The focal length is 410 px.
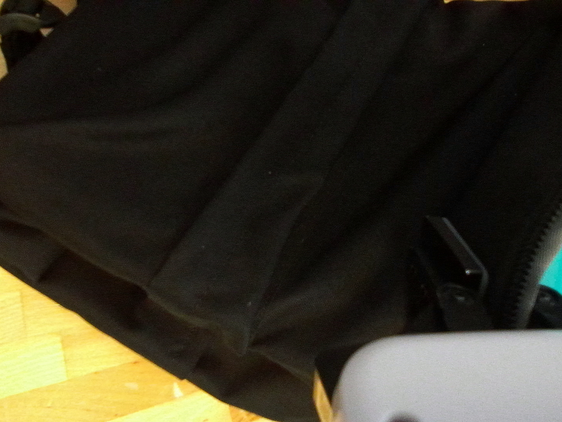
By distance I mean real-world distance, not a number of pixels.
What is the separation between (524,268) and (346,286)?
77mm

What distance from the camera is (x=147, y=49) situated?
21.3cm

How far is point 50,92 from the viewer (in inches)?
7.93

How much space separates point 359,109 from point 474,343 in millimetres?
143

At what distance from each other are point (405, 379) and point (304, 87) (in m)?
0.16

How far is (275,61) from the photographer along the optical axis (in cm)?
21.0

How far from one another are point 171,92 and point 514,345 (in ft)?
0.59

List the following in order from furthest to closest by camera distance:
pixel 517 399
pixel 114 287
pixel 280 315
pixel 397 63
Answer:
pixel 114 287, pixel 397 63, pixel 280 315, pixel 517 399

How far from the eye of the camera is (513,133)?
0.507ft

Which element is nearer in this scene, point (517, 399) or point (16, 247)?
point (517, 399)

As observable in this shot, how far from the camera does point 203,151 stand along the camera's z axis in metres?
0.20

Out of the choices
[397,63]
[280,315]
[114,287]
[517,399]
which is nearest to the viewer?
[517,399]

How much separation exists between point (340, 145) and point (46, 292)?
180 millimetres

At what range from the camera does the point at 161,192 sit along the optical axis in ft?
0.63

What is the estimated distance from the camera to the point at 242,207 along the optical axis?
186 millimetres

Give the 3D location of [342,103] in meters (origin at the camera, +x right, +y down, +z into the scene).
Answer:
(0.030, -0.052, 0.201)

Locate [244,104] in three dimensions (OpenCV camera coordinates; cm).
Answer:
(-1.8, -5.2, 20.3)

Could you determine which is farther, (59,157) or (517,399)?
(59,157)

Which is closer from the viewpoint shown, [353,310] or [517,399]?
[517,399]

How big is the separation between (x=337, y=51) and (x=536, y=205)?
12.4 centimetres

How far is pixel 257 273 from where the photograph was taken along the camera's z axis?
0.18 meters

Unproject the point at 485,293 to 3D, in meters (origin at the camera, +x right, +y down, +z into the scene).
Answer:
(0.060, 0.024, 0.121)

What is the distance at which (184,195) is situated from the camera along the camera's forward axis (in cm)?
19.2
